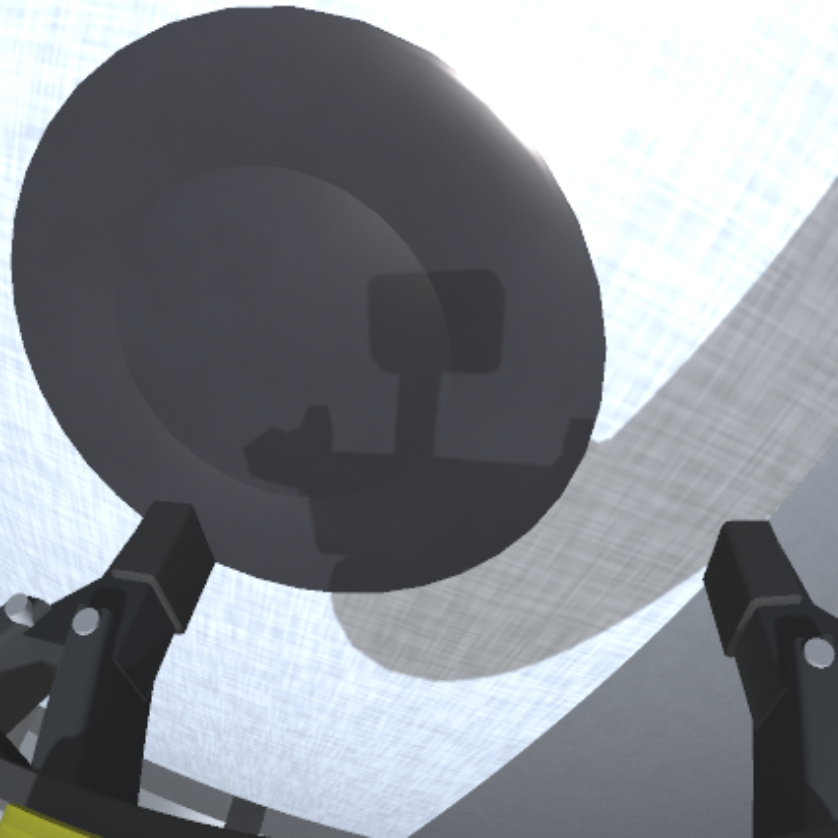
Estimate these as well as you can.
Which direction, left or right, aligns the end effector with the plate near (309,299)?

The answer is left.

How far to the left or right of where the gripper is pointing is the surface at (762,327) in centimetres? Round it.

That's 10 cm to the right.

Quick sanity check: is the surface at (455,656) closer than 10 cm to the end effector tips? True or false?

False.

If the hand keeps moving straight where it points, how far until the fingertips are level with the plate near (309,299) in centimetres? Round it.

Looks like 13 cm.

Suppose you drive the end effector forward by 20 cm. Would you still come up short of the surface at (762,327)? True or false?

False.

